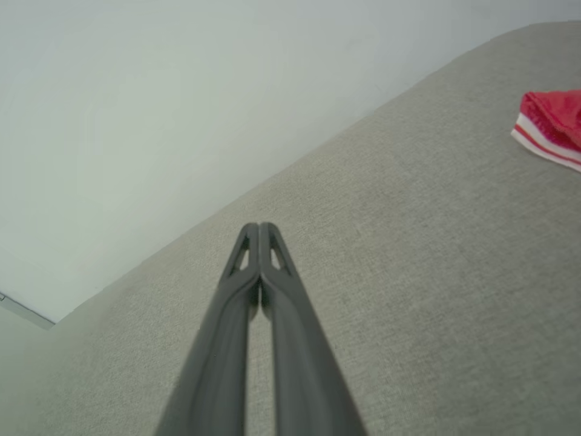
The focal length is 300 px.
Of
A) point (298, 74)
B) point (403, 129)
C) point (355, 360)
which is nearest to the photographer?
point (355, 360)

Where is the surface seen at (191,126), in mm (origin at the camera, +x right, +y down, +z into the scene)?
(-206, -190, 592)

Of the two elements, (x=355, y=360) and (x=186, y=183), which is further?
(x=186, y=183)

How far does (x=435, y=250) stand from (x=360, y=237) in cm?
6.0

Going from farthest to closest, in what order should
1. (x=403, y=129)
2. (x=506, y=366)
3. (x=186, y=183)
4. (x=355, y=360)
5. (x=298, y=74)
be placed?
(x=186, y=183) > (x=298, y=74) > (x=403, y=129) > (x=355, y=360) > (x=506, y=366)

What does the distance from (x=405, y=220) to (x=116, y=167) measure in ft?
2.058

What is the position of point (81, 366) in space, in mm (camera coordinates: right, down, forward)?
(-284, 203, 366)

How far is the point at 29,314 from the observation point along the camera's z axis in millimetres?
868

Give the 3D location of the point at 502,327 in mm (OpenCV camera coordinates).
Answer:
(111, 58, 164)

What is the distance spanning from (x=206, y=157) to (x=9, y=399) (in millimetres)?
569

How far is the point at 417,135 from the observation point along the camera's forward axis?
322mm

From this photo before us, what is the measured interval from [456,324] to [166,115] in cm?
59.2

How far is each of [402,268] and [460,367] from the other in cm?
7.0

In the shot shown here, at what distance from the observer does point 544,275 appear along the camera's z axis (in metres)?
0.170

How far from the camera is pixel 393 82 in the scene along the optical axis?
584mm

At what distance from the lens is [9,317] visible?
2.665ft

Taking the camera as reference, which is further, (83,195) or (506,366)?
(83,195)

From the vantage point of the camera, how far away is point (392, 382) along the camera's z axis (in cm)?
17.2

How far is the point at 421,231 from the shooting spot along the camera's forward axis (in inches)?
9.06

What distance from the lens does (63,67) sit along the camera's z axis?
19.93 inches

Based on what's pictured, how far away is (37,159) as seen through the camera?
59.7 centimetres

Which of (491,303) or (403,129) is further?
(403,129)

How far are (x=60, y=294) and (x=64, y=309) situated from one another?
78mm
